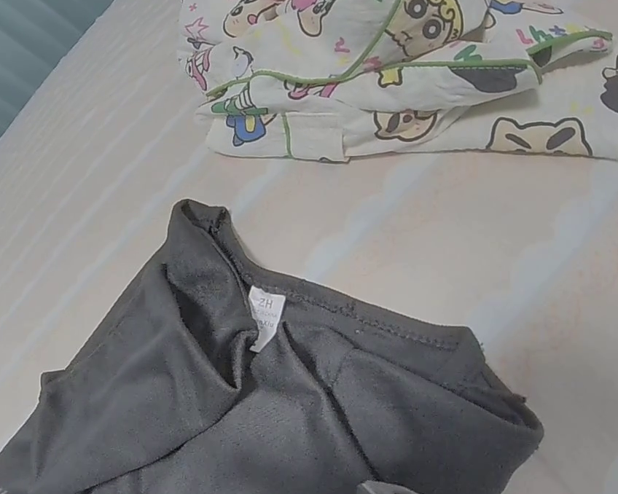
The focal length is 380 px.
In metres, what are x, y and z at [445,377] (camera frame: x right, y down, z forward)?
(0.053, 0.046, 0.140)

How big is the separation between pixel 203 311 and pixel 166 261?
0.047 metres

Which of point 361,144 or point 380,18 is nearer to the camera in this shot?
point 380,18

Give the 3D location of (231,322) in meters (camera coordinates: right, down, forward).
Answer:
(-0.038, 0.038, 0.186)

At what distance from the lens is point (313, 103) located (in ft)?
0.672

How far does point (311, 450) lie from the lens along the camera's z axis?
139 millimetres

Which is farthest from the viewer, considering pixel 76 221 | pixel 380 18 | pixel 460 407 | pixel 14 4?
pixel 14 4

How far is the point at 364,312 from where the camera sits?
0.170 metres

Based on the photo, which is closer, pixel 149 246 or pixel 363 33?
pixel 363 33

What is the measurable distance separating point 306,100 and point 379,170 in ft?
0.174

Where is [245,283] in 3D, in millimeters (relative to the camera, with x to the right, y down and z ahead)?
(-33, 19, 202)

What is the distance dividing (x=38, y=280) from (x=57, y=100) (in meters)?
0.561

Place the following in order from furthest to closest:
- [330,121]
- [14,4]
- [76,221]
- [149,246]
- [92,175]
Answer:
[14,4] > [92,175] > [76,221] > [149,246] > [330,121]

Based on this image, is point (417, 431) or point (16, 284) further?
point (16, 284)

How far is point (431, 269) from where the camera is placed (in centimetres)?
17.1

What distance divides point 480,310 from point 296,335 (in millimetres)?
80

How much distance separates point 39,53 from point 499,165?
1553 mm

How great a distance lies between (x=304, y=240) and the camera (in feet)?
0.682

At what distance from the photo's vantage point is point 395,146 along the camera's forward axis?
0.204 metres

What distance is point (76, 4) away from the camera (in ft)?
3.621

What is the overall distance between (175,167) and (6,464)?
279 millimetres

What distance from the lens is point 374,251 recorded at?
0.187 m

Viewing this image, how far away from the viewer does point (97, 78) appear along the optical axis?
0.571m
